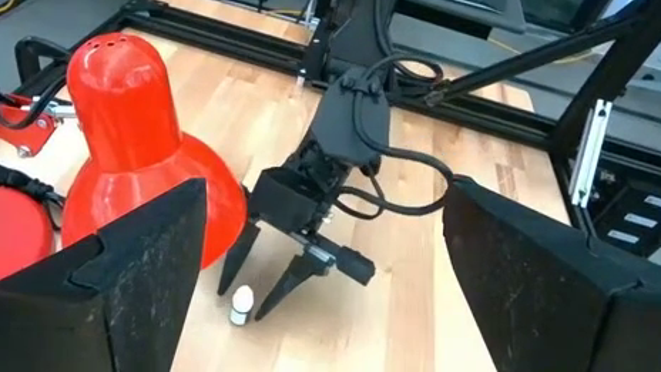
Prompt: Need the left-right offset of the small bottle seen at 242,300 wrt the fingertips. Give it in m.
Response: 0.05 meters to the left.

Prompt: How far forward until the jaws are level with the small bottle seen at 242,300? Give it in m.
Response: Still 0.23 meters.

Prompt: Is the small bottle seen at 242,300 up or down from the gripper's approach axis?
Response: You'd move down.

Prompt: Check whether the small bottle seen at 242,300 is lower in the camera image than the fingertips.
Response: Yes.

